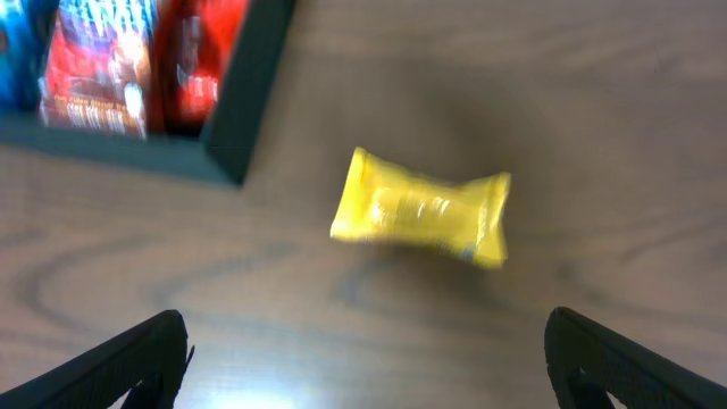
From the fingertips, the distance to the yellow packet seen at column 400, row 208 comes to 18 centimeters.
To line the gripper up with the box seen at column 210, row 158, it needs to move 10 centimeters left.
The forward distance from the fingertips along the gripper's pointing direction to the box seen at column 210, row 158 is 15 centimeters.
